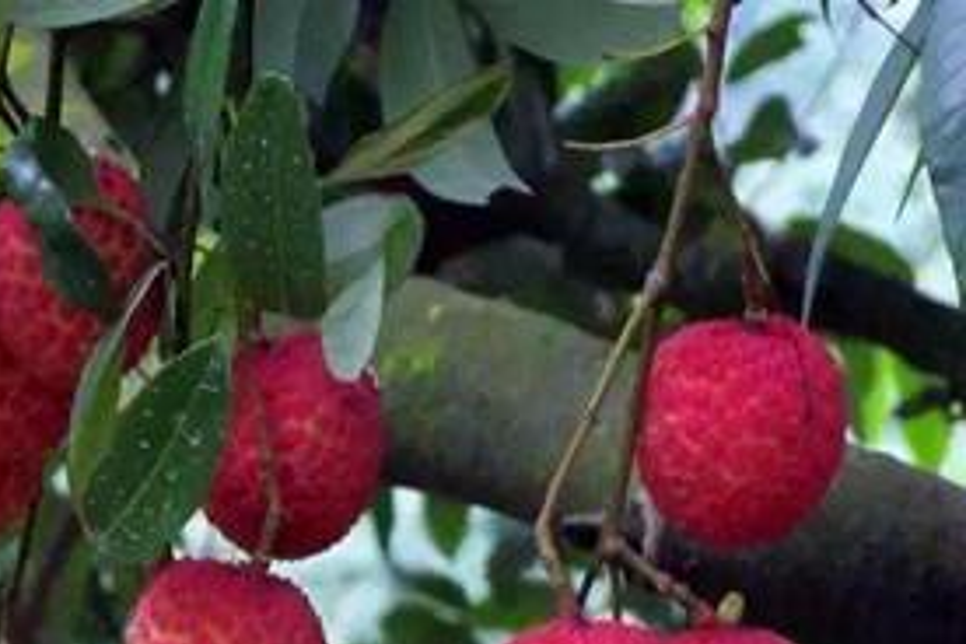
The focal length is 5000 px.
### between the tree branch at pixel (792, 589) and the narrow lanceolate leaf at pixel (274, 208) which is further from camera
The tree branch, I'd say.

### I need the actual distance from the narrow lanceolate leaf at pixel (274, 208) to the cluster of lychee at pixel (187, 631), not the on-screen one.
Roughly 2.4 inches in a straight line.

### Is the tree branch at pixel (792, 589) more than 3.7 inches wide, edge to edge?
no

